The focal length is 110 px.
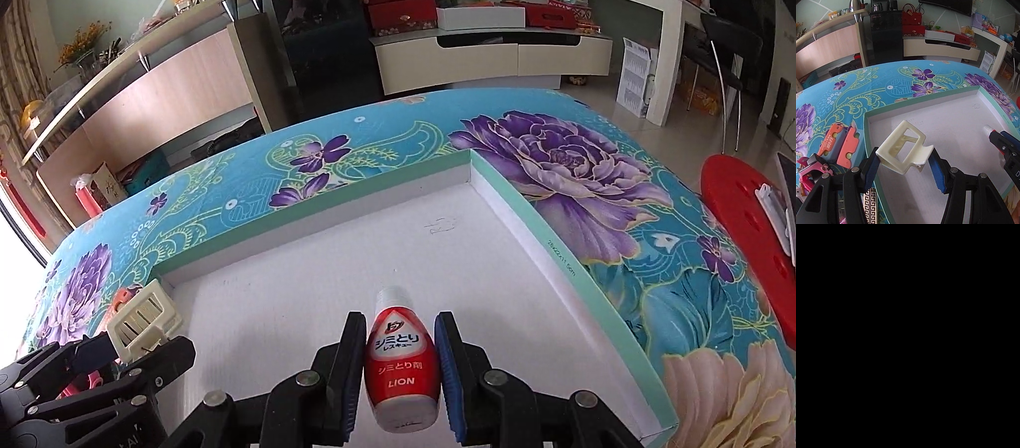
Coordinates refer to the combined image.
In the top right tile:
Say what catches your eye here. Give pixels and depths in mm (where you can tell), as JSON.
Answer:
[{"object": "orange toy", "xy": [839, 144], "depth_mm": 146}, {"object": "blue floral cloth", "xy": [840, 96], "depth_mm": 232}, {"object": "cream plastic clip", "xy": [903, 146]}]

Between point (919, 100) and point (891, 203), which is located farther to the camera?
point (919, 100)

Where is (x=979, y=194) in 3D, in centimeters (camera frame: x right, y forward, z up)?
(4.9, 4.1, -5.2)

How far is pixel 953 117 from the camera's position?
199 mm

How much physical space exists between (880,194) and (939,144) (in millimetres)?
117

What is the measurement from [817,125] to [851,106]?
0.319 feet

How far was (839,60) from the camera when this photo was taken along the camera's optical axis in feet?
3.79

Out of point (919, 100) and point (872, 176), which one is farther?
point (919, 100)

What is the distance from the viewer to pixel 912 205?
0.334 ft

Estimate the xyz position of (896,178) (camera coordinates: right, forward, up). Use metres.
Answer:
(-0.016, 0.128, -0.093)

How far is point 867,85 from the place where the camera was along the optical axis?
0.834ft

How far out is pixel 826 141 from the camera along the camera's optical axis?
0.461 feet

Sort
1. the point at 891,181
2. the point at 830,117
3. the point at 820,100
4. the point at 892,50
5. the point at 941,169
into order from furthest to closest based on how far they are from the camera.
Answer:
the point at 892,50
the point at 820,100
the point at 830,117
the point at 891,181
the point at 941,169

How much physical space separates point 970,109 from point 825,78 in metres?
1.70

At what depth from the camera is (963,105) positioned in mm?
222

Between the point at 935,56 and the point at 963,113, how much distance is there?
135.8 cm

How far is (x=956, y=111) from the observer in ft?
0.68

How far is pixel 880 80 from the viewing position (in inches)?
10.59
